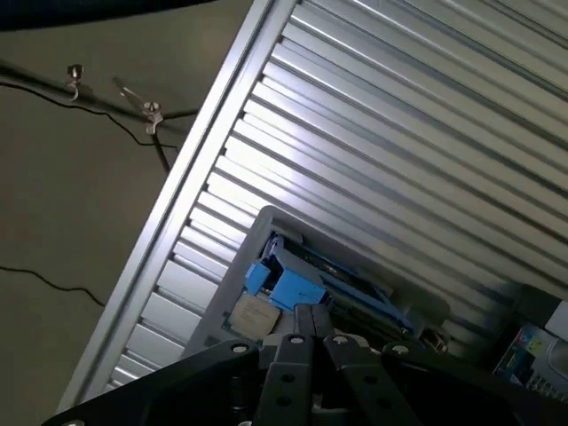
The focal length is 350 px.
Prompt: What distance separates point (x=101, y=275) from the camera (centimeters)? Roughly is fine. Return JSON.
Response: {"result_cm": 125}

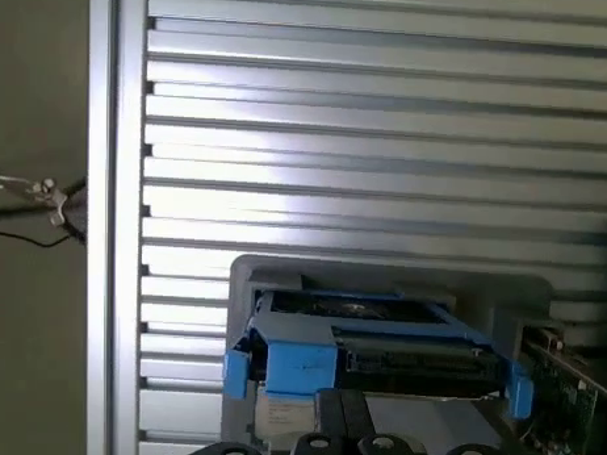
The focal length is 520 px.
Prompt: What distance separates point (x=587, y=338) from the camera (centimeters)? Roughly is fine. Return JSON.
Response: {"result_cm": 36}

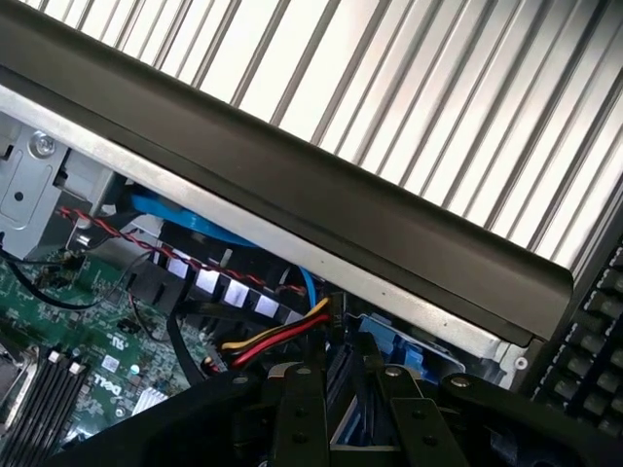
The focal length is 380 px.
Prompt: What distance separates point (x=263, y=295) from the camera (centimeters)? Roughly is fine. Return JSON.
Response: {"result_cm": 23}

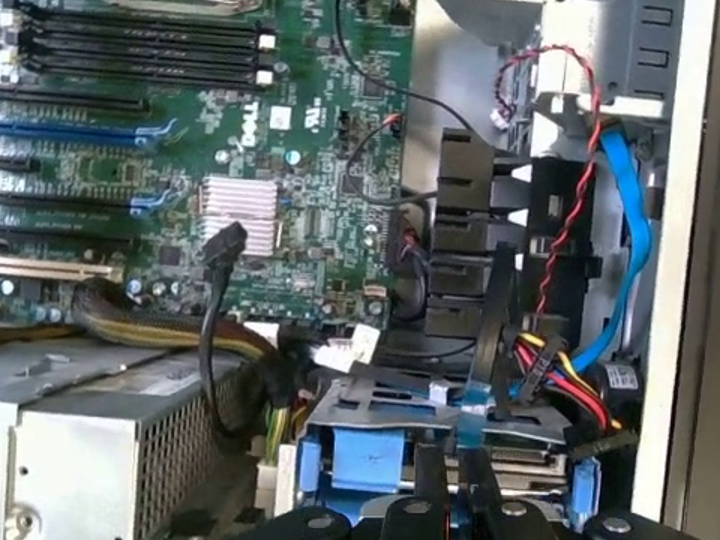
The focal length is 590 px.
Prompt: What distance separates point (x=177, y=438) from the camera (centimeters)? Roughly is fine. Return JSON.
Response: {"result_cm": 26}

